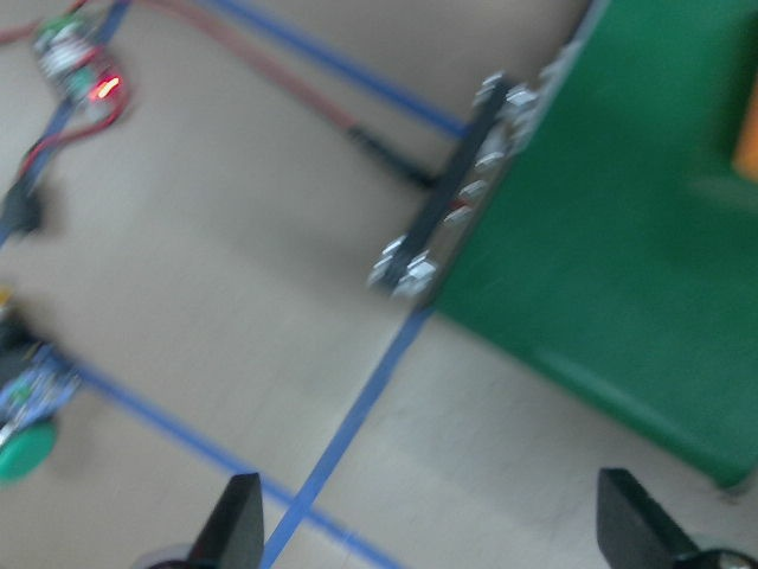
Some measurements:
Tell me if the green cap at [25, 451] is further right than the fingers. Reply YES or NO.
NO.

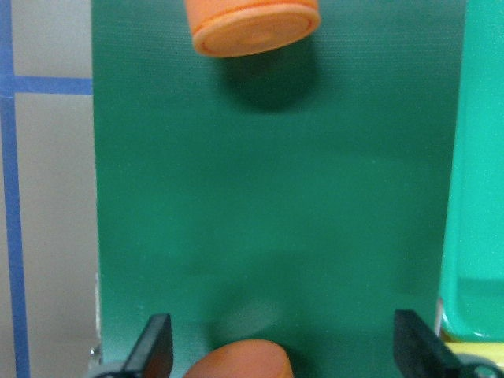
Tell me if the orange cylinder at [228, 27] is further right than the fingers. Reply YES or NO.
NO.

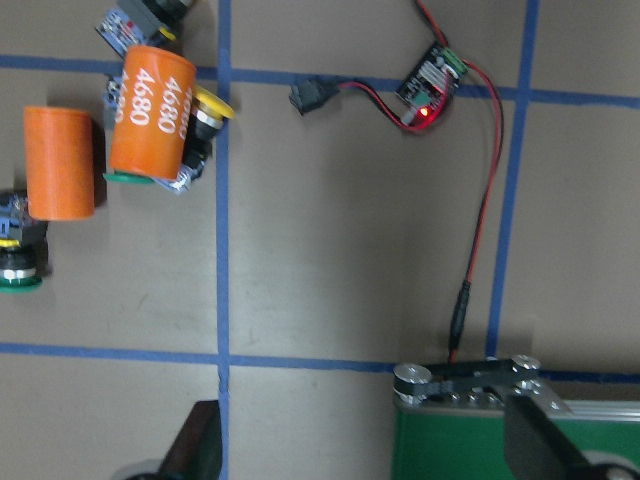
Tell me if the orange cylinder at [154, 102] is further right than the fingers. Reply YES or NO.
NO.

